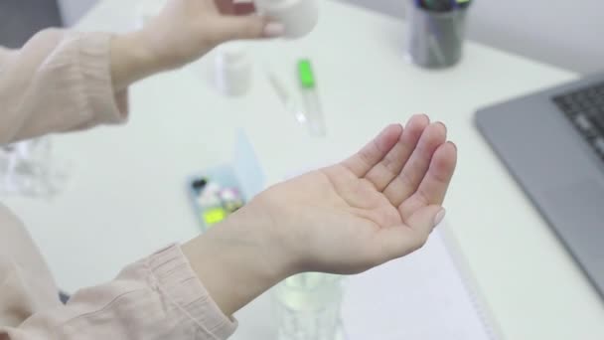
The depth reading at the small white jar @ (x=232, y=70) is 1.30 m.
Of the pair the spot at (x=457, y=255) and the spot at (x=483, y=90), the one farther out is the spot at (x=483, y=90).
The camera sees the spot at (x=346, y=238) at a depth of 0.91 m.
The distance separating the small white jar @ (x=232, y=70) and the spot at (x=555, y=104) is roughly 0.42 m.
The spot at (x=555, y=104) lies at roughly 1.28 m from the camera.
